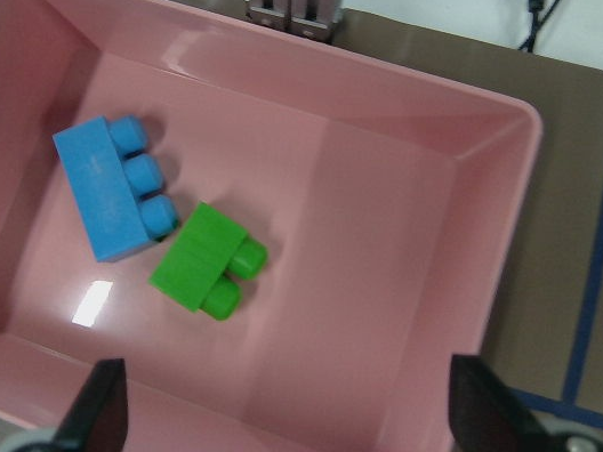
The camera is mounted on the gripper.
Question: If an object at the centre and the blue block near column 114, row 178 were listed from right to left, would the blue block near column 114, row 178 be listed after or before the centre object?
Answer: after

Question: Suppose the blue block near column 114, row 178 got nudged directly away from the green block near column 211, row 247. Would it move to the left or right in the image?
Answer: left

